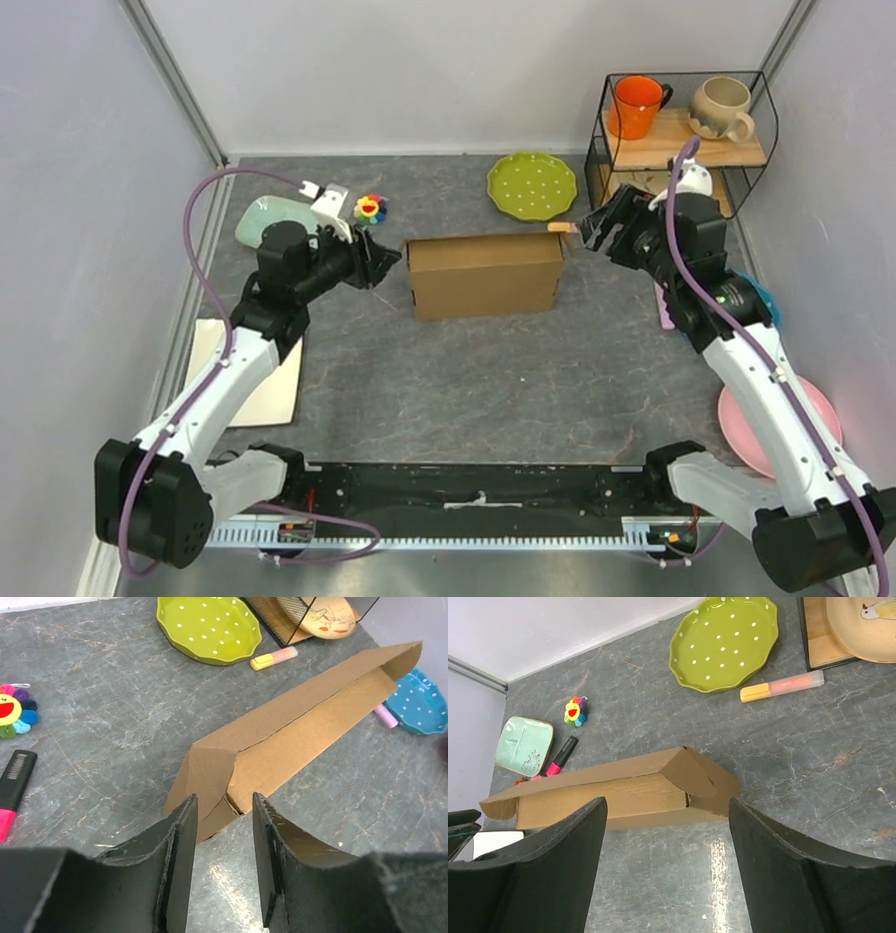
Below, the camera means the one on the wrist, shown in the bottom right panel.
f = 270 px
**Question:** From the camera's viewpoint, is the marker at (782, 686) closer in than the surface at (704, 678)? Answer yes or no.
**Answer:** yes

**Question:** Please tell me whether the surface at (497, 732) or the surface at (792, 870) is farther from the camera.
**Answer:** Looks like the surface at (497, 732).

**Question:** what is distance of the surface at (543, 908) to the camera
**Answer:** The camera is 76 millimetres from the surface at (543, 908).

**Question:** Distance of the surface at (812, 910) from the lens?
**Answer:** Maybe 64 millimetres.

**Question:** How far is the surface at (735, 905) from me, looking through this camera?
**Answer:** Looks like 378 millimetres.

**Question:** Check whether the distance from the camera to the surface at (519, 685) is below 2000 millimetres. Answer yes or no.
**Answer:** yes

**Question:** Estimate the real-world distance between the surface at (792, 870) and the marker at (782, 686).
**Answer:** Close to 383 millimetres.

